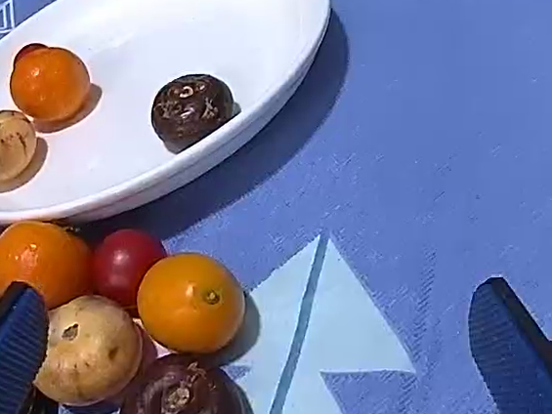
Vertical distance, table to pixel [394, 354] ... 0.0cm
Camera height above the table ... 18.7cm
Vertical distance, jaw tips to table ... 8.0cm
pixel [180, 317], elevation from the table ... 2.9cm
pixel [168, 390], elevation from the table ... 1.8cm
